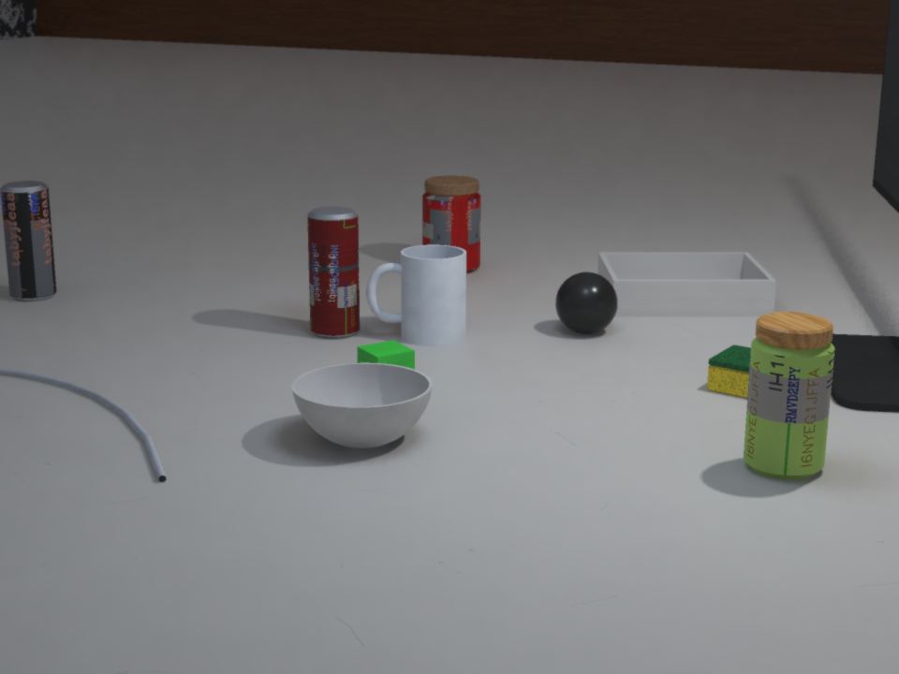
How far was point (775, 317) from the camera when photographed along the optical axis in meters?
1.08

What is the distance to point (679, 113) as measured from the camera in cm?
325.4

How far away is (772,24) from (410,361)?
10.867ft

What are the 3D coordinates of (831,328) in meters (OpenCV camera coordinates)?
(0.296, -0.007, 1.063)

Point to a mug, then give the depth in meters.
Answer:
(427, 295), 1.414 meters

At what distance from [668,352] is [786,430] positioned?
1.150 feet

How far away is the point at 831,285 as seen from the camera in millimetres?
1686

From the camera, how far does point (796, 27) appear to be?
13.897ft

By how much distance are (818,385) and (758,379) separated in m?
0.05

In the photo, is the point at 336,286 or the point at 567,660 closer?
the point at 567,660

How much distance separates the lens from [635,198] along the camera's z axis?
7.284 feet

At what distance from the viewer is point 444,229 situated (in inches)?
67.03

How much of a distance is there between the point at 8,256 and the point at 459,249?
534mm

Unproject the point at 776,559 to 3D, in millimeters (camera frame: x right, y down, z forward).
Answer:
(227, 154, 949)

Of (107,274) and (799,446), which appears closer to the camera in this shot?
(799,446)

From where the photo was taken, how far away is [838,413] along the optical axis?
1237mm

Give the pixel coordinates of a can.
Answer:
(333,271)

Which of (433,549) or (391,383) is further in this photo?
(391,383)

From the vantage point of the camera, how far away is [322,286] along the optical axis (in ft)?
4.71
